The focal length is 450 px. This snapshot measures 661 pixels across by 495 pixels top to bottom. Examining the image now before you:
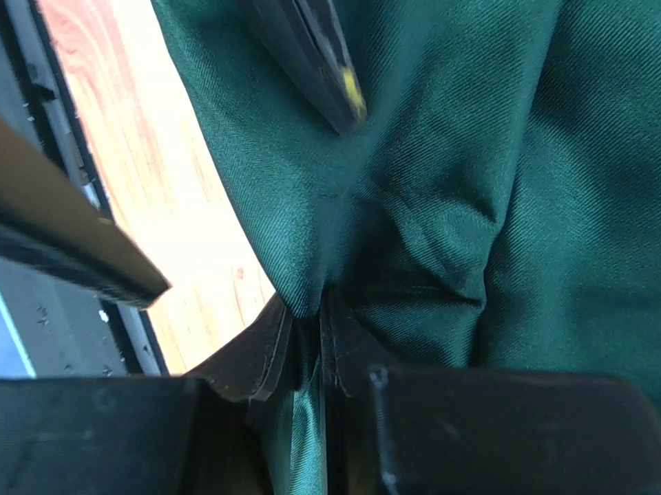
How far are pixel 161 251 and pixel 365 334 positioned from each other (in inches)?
5.45

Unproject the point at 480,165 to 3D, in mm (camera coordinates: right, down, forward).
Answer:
(37, -21, 113)

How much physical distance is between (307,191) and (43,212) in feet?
0.183

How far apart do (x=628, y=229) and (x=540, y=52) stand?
0.047 metres

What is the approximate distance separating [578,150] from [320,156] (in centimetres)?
6.2

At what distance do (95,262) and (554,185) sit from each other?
10.6 centimetres

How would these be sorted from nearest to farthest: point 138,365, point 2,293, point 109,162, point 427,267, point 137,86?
1. point 427,267
2. point 137,86
3. point 109,162
4. point 138,365
5. point 2,293

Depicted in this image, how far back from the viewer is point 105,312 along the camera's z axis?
0.810 ft

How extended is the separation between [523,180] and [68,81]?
197 millimetres

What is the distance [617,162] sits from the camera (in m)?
0.106

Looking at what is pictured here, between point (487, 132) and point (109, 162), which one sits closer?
point (487, 132)

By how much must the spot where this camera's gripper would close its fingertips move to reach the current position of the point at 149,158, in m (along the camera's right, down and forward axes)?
(-0.069, -0.055, 0.038)

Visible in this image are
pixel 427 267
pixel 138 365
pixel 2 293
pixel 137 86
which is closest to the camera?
pixel 427 267

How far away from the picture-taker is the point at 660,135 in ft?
0.327

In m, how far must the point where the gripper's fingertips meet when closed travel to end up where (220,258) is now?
0.055

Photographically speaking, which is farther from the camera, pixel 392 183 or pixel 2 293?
pixel 2 293

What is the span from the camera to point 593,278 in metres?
0.118

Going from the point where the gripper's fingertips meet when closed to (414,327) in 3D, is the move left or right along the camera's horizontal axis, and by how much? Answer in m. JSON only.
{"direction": "right", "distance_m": 0.034}

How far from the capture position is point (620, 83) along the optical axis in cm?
9.9

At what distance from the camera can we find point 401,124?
0.116m

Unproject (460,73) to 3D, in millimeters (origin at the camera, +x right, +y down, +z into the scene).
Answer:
(31, -41, 106)

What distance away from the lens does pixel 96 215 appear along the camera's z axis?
0.087 m

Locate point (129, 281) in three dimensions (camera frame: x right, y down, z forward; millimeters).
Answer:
(-37, 6, 79)

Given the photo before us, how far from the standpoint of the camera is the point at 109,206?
0.752ft

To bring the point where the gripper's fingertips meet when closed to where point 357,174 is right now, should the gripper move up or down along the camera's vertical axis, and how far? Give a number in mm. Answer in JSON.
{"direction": "up", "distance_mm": 36}

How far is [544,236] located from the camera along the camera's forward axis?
0.118 metres

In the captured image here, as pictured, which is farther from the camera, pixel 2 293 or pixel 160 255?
pixel 2 293
